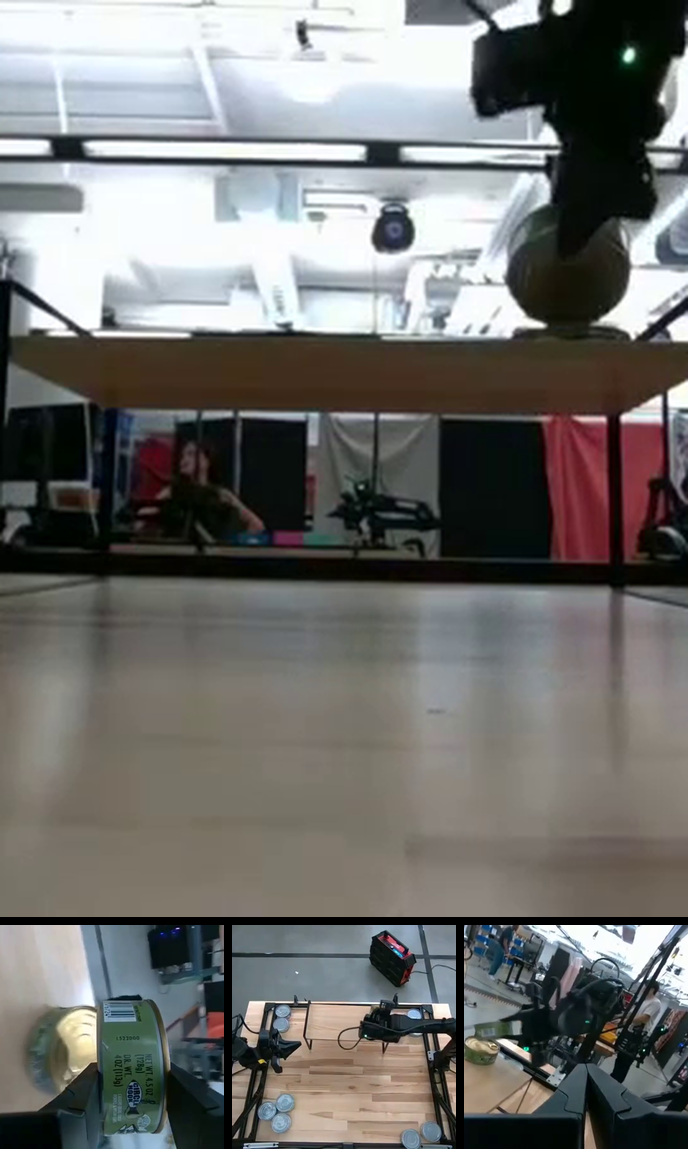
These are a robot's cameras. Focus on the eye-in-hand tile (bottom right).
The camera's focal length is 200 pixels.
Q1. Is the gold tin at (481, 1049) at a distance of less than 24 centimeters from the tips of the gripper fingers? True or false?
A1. false

